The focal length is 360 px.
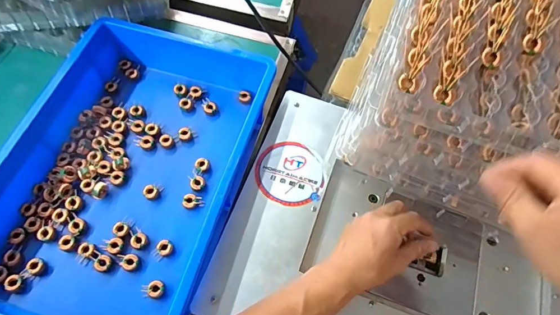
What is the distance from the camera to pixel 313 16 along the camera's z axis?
1.91m

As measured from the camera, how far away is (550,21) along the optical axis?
1.311ft

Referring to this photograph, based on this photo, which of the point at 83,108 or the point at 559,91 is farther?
the point at 83,108

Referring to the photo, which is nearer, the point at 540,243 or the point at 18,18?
the point at 540,243

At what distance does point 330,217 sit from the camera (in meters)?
0.48

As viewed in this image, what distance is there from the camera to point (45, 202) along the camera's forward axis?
1.530 feet

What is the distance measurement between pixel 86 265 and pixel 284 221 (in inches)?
10.19

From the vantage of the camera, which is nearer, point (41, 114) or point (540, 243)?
point (540, 243)

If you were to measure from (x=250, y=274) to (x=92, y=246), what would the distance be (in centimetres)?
20.9

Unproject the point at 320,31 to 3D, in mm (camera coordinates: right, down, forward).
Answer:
(210, -653, 1937)

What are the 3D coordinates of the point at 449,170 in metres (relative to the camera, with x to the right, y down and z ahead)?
(0.208, 0.018, 0.448)

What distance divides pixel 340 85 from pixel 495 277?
347mm

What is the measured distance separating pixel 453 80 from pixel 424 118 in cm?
4.5

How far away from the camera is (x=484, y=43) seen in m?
0.39

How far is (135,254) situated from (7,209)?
17.1 centimetres

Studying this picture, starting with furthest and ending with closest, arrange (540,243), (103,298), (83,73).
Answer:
(83,73)
(103,298)
(540,243)

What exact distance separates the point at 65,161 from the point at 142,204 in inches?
5.12

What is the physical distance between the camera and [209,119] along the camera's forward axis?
572mm

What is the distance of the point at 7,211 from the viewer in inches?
17.40

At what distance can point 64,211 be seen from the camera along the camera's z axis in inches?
18.32

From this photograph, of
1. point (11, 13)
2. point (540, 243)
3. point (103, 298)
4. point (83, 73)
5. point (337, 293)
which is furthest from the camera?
point (11, 13)

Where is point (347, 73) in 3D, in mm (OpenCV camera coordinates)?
(108, -133, 591)

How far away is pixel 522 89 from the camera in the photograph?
0.40m
